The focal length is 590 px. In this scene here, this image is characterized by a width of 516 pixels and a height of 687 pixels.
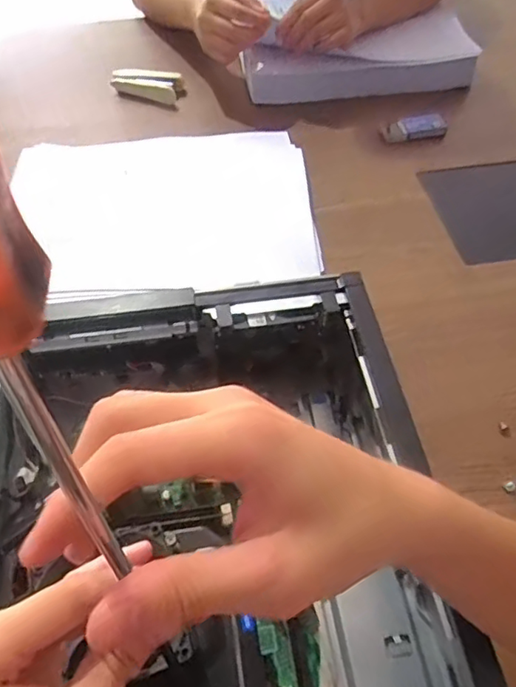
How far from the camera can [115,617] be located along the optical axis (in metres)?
0.173

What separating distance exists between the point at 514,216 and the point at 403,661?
58.2cm

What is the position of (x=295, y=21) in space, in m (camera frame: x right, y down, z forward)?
(0.047, -0.404, 0.715)

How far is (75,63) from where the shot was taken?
0.804 metres

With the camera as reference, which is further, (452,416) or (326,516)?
(452,416)

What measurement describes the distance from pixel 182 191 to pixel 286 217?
13.0 cm

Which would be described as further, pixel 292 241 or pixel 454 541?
pixel 292 241

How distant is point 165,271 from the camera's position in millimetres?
599

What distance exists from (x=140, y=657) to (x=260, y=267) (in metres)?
0.407

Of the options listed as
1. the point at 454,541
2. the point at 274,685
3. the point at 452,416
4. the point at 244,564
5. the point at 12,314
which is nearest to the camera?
the point at 12,314

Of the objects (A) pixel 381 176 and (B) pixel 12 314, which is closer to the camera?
(B) pixel 12 314

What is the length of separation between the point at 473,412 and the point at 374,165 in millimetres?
328

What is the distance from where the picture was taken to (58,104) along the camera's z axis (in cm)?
75.4

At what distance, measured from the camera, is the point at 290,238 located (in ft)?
1.947

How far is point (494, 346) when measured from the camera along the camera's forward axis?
53.9 centimetres

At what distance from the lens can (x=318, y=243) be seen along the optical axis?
583mm

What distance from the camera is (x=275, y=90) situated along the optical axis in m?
0.745

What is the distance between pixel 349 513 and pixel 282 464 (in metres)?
0.029

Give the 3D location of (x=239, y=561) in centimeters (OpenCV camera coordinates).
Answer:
(-0.6, 6.9, 19.0)

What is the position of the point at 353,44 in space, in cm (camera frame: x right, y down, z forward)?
(13.4, -41.8, 80.3)

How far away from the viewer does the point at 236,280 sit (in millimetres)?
585

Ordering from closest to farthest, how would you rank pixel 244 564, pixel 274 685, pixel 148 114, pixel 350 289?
pixel 244 564 < pixel 274 685 < pixel 350 289 < pixel 148 114

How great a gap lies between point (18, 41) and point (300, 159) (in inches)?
20.23
